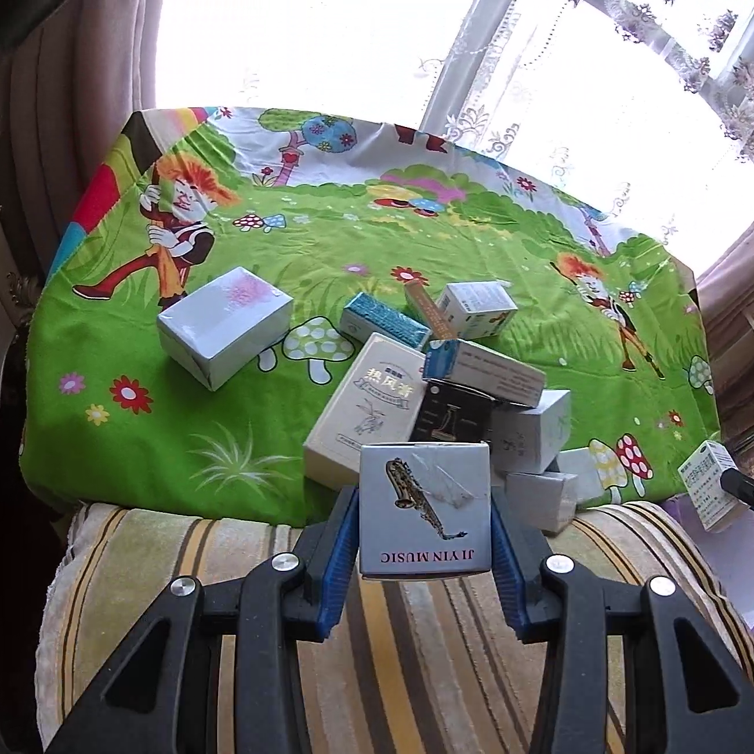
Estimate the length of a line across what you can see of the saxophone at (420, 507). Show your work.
Physical size: about 2.8 cm
Endpoints: (385, 465), (447, 539)
Size in the image = sqrt((447 - 385)^2 + (539 - 465)^2) = 97 px
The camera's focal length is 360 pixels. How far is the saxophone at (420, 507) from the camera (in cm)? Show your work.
Depth = focal length * physical size / size in the image = 360 * 2.8 / 97 = 10.4 cm
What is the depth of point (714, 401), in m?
0.438
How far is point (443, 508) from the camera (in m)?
0.099
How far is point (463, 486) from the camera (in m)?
0.102
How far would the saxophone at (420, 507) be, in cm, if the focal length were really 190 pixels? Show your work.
Depth = focal length * physical size / size in the image = 190 * 2.8 / 97 = 5.5 cm
